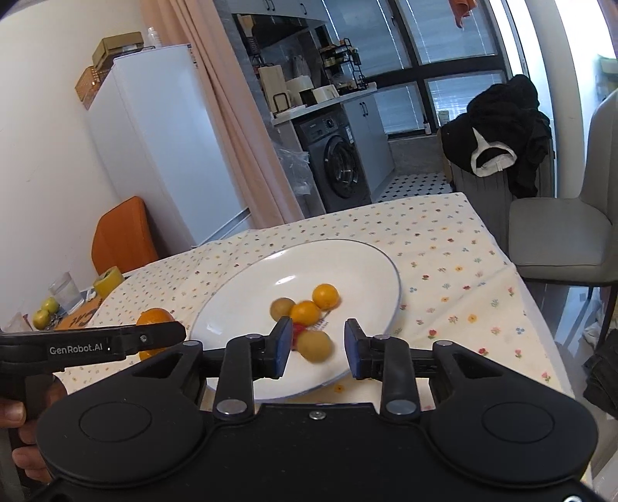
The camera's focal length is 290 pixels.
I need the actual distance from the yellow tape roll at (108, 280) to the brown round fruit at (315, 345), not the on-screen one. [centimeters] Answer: I'd say 56.3 centimetres.
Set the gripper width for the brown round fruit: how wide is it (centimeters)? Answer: 3.1 centimetres or so.
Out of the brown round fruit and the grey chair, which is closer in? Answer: The brown round fruit is closer to the camera.
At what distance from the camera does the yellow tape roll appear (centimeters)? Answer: 52.9 centimetres from the camera.
